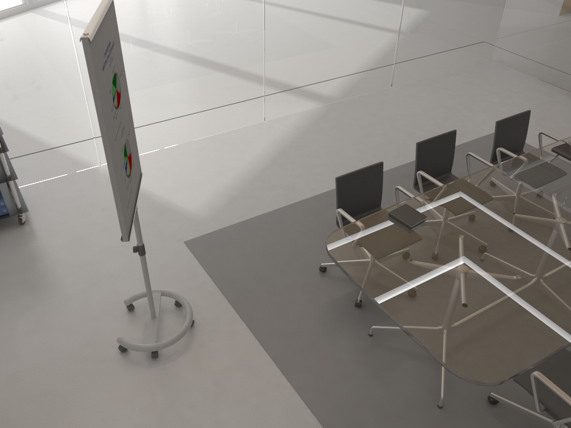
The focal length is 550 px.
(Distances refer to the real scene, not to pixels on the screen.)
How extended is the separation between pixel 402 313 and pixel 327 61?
159 inches

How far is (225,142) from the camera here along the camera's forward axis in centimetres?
578

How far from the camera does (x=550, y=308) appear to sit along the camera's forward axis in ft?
9.61

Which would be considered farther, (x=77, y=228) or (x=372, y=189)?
(x=77, y=228)

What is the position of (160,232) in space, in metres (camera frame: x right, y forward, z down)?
(-1.05, 4.53, 0.15)

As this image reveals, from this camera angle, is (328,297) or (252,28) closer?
(328,297)

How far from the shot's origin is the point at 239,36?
17.9ft

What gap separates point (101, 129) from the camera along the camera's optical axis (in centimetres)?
244

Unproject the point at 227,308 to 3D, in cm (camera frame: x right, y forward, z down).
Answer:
(-41, 385, 67)

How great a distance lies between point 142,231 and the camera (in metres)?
4.54

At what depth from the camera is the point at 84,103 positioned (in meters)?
4.95

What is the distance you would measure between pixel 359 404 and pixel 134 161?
194cm

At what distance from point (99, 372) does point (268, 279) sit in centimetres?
135

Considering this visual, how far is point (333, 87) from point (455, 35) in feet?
6.38

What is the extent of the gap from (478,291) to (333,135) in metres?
3.25

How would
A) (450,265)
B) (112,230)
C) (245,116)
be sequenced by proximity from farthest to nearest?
(245,116) → (112,230) → (450,265)

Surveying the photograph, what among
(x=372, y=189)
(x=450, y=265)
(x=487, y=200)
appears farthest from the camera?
(x=372, y=189)

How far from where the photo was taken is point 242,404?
3232mm

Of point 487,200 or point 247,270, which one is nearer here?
point 487,200

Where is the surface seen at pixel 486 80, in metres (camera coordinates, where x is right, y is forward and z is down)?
(2.63, 7.24, -1.75)

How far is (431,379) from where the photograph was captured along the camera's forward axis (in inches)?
134

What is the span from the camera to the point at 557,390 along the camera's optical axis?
102 inches

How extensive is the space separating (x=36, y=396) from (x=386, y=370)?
2.15m
